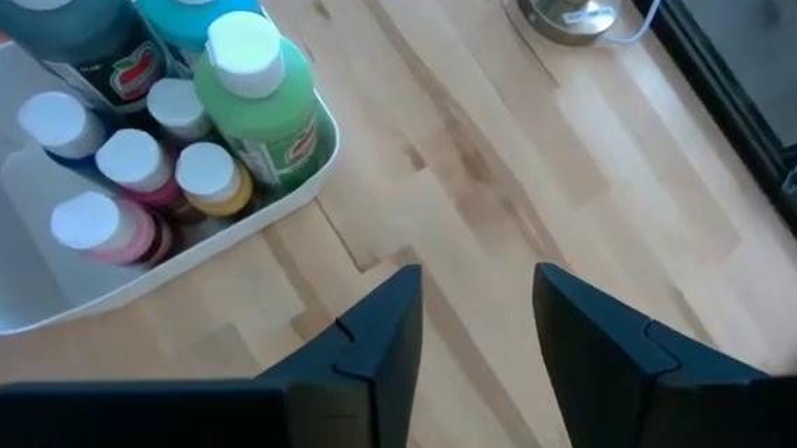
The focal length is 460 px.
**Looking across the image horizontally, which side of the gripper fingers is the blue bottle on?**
Left

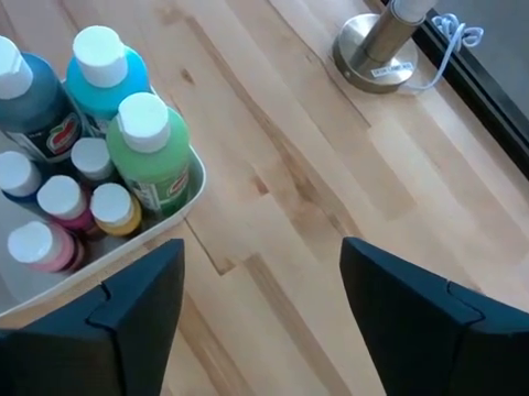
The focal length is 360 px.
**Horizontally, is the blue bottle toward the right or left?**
Left

